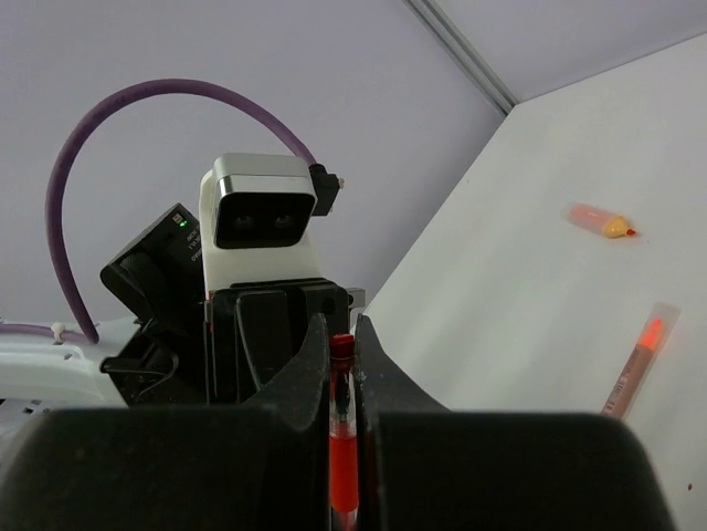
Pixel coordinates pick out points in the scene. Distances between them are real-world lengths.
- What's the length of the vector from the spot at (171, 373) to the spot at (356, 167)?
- 581 millimeters
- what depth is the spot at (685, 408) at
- 274 millimeters
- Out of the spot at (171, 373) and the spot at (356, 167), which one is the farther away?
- the spot at (356, 167)
